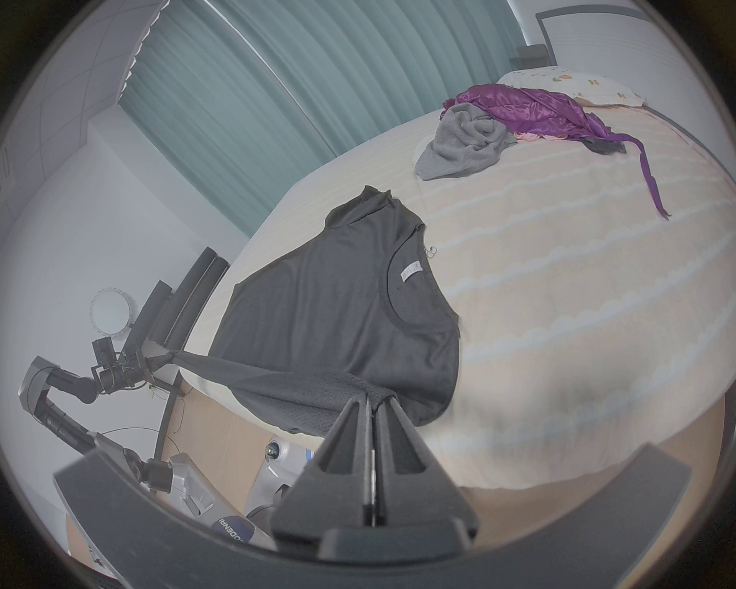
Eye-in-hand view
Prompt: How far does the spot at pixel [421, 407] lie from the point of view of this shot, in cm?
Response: 15.1 centimetres

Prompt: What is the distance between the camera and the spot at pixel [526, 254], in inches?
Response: 7.5 inches

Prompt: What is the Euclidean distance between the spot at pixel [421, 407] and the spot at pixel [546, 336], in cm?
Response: 13.0 centimetres

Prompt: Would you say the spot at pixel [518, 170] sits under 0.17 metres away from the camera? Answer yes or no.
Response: No

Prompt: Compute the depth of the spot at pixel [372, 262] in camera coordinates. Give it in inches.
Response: 12.3 inches

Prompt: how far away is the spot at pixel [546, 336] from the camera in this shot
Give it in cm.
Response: 14.0 centimetres

